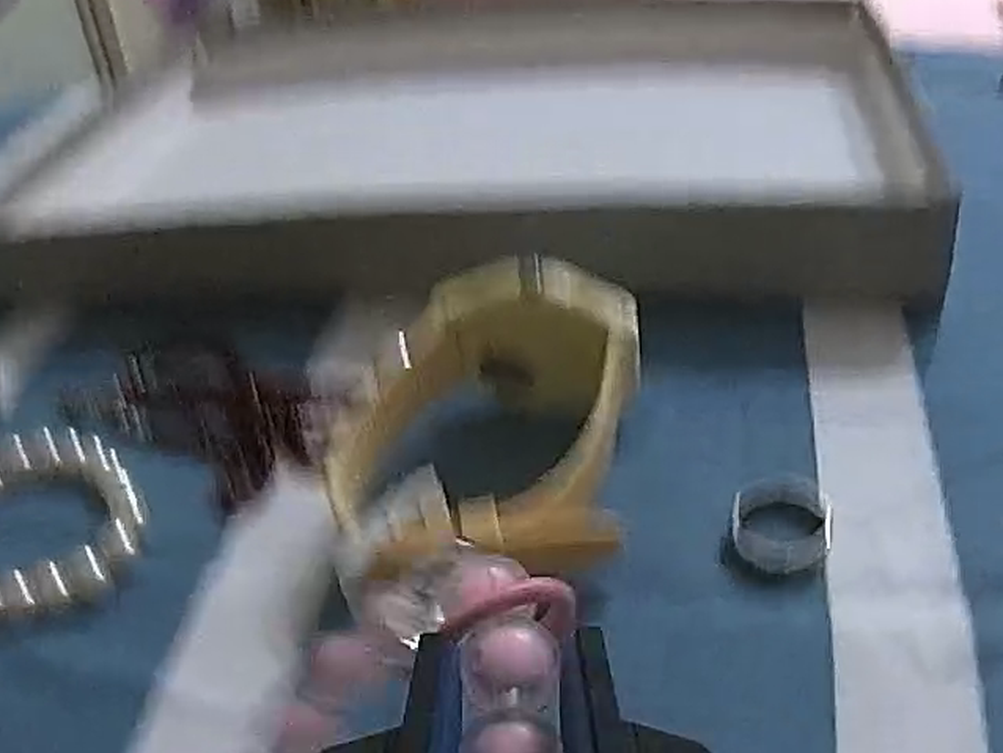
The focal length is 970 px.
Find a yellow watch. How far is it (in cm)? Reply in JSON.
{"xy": [533, 330], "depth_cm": 21.4}
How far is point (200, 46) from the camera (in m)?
0.447
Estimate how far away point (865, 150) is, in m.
0.323
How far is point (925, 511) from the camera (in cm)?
19.2
